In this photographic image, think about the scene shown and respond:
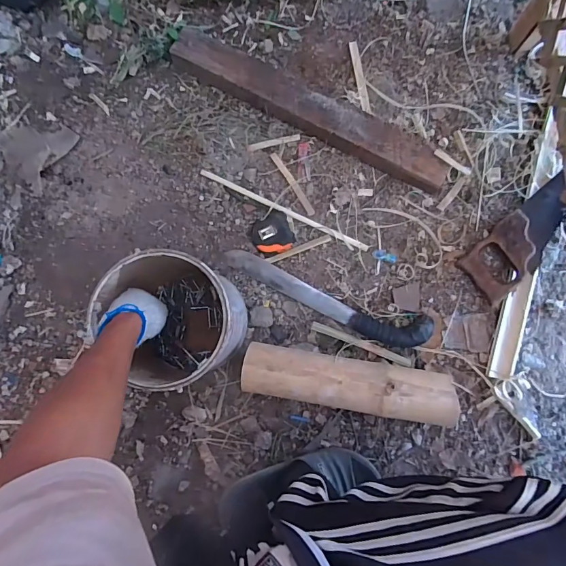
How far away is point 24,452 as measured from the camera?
0.28 metres

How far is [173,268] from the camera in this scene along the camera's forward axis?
2.263ft

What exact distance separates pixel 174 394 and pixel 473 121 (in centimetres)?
71.0

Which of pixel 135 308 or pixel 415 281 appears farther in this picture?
pixel 415 281

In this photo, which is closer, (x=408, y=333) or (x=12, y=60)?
(x=408, y=333)

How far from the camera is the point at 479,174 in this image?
27.20 inches

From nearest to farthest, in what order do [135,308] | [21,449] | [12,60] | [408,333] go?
[21,449] → [135,308] → [408,333] → [12,60]

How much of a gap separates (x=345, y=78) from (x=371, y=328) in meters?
0.46

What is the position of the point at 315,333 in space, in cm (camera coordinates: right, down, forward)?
(5.7, 8.8, 69.4)

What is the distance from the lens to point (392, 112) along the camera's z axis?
710 millimetres

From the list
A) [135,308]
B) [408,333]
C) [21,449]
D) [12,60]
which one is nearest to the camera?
[21,449]

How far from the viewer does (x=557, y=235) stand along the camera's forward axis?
672 mm

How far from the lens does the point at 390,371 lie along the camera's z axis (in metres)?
0.60

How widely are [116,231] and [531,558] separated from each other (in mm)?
730

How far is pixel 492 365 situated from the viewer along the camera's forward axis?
2.133ft

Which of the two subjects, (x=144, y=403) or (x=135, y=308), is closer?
(x=135, y=308)

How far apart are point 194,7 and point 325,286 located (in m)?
0.58

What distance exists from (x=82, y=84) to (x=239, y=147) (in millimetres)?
303

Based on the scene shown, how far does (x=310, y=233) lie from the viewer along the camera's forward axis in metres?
0.72

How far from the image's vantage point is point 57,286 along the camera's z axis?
70.4 centimetres

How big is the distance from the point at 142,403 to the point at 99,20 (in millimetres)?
694

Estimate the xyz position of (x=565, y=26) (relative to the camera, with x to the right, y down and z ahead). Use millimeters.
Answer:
(397, -361, 555)

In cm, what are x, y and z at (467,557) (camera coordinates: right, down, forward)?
(18.3, 27.1, 39.0)
